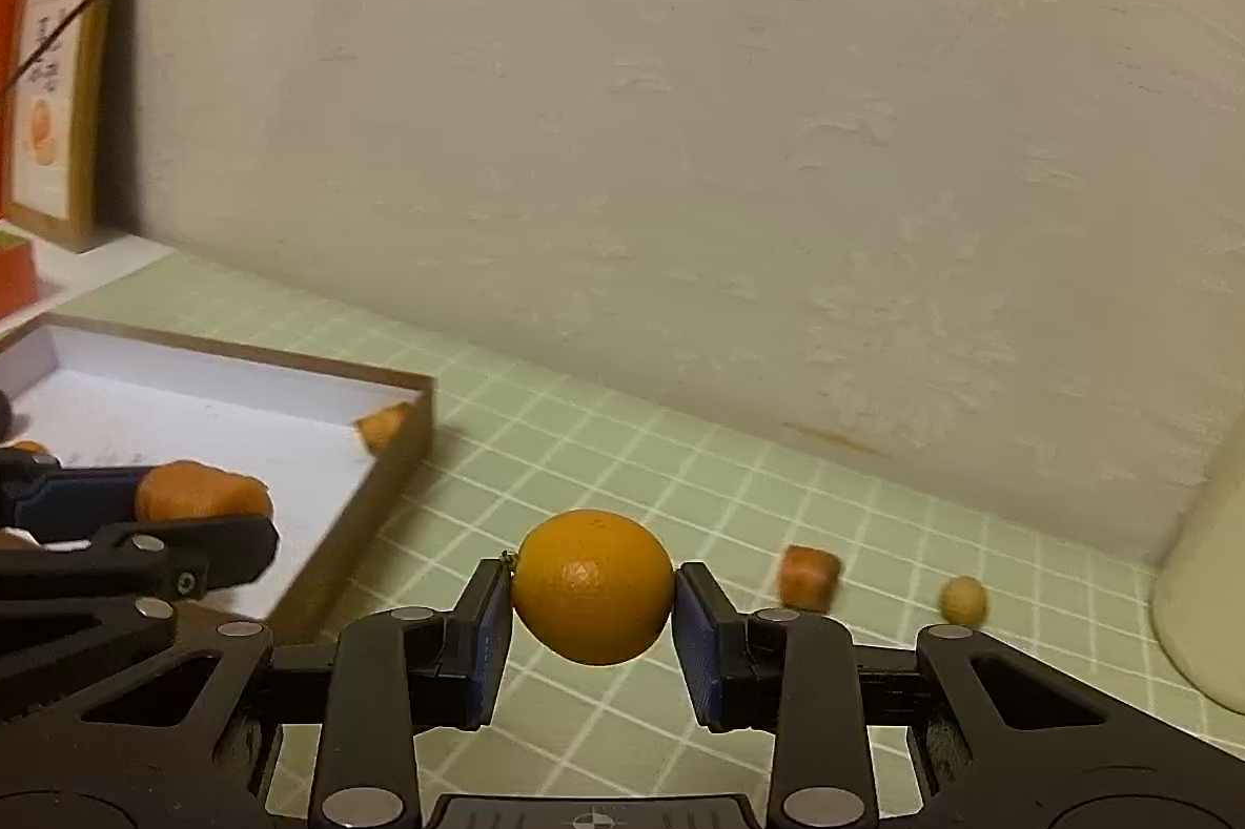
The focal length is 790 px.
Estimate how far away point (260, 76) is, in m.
0.628
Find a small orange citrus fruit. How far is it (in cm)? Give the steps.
Position in the image: (591, 578)
Opposite edges: (577, 660), (609, 513)
Apparent size = √((609 − 577)² + (660 − 513)²) = 150 px
Real size ≈ 2.8 cm
Distance = focal length × real size ÷ apparent size = 790 × 2.8 ÷ 150 = 14.7 cm
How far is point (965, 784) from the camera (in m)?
0.057
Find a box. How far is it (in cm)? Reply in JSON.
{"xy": [100, 393], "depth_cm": 48.4}
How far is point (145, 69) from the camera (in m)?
0.698
